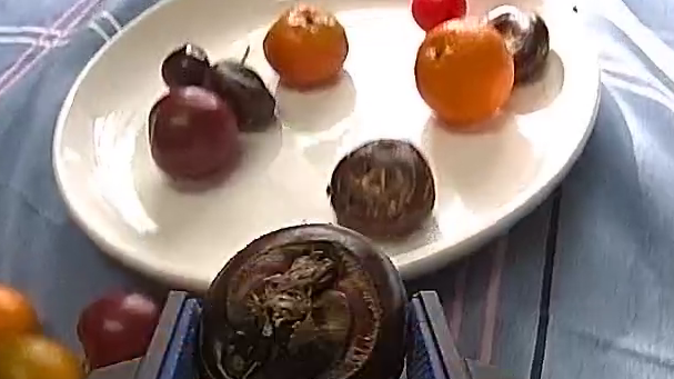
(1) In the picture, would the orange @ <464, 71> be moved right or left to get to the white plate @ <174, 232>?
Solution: Left.
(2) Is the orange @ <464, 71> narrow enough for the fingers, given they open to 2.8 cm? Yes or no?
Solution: No.
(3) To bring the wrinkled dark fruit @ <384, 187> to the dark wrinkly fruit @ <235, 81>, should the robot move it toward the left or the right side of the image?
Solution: Left.
